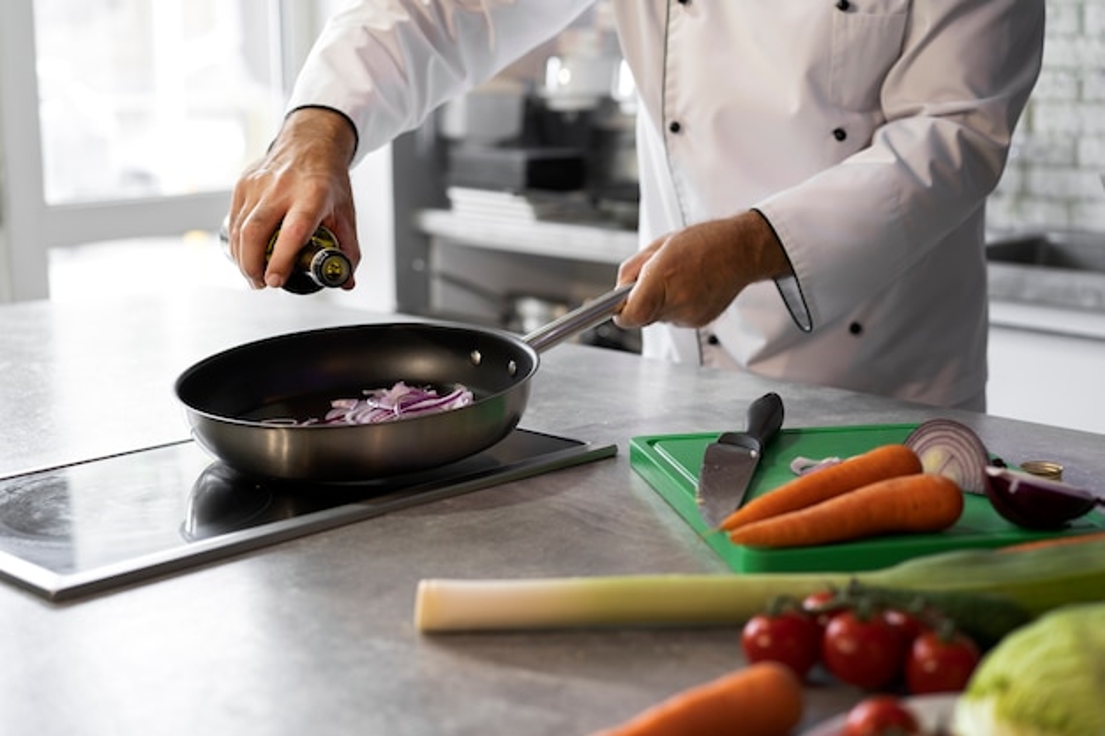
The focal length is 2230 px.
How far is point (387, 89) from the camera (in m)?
2.358
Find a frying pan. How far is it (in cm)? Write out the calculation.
Position in the image: (362, 366)
Edge pixels: (189, 422), (620, 306)
Size in pixels = sqrt((620 - 189)**2 + (422 - 306)**2) = 446 px
Real size ~ 38.8 cm
Depth = focal length * real size / size in pixels = 2230 * 38.8 / 446 = 194.0 cm
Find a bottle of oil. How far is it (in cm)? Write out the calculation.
Position in the image: (309, 262)
Edge pixels: (219, 237), (352, 272)
Size in pixels = sqrt((352 - 219)**2 + (272 - 237)**2) = 138 px
Real size ~ 11.8 cm
Depth = focal length * real size / size in pixels = 2230 * 11.8 / 138 = 190.7 cm
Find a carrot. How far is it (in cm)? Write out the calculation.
Position in the image: (864, 514)
Edge pixels: (731, 539), (962, 495)
Size in pixels = sqrt((962 - 731)**2 + (539 - 495)**2) = 235 px
Real size ~ 17.0 cm
Depth = focal length * real size / size in pixels = 2230 * 17.0 / 235 = 161.3 cm
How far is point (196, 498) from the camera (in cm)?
177.3
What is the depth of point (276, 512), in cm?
173.2
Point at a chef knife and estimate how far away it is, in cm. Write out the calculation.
Position in the image: (736, 461)
Edge pixels: (703, 519), (775, 394)
Size in pixels = sqrt((775 - 703)**2 + (519 - 394)**2) = 144 px
Real size ~ 11.6 cm
Depth = focal length * real size / size in pixels = 2230 * 11.6 / 144 = 179.6 cm
